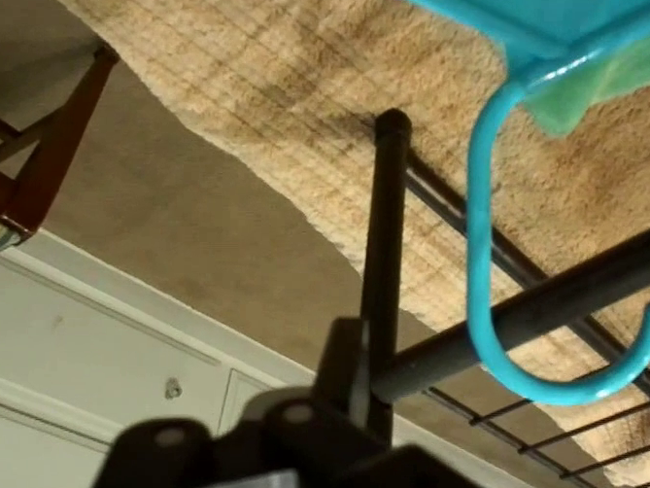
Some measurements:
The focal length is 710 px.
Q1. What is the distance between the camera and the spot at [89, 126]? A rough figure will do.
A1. approx. 54 inches

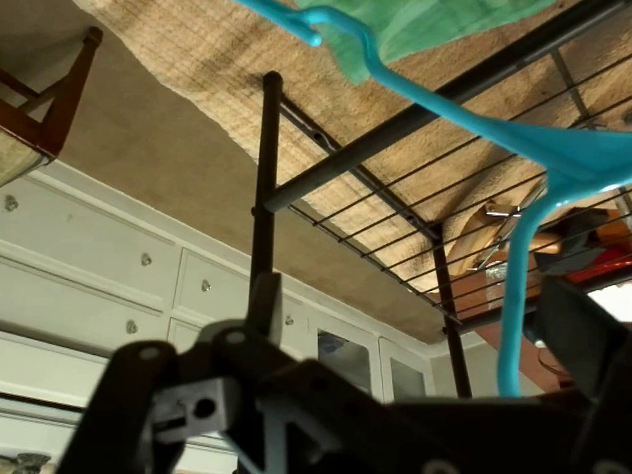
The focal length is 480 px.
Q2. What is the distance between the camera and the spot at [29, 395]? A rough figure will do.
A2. approx. 48 inches

